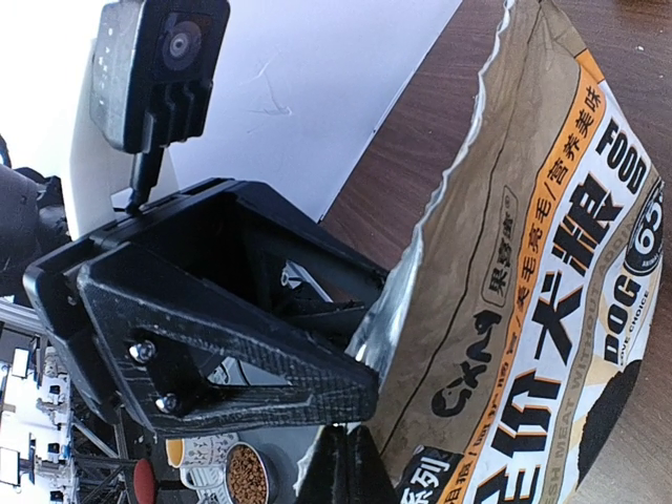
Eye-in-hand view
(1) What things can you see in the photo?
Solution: I can see a dog food bag, a black gripper with a small camera-like device on it, a round container of brown kibble, a patterned cup and a wooden surface.
(2) Looking at this photo, is point (333, 170) or point (46, 313) farther from where the picture was taken?
Solution: point (333, 170)
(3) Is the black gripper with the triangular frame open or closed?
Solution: Partly open, around the bag's edge
(4) So how much further back is point (49, 391) than the pet food at (247, 478), then?
Solution: 204.1 centimetres
(5) How much distance lies between point (203, 247) and the pet food at (247, 478), point to point?
Solution: 52.8 centimetres
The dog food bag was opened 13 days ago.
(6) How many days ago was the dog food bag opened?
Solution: 13 days ago
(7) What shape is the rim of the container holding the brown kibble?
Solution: The rim of the container is round.
(8) Give me the range from the camera to point (203, 247).
Solution: 12.2 centimetres
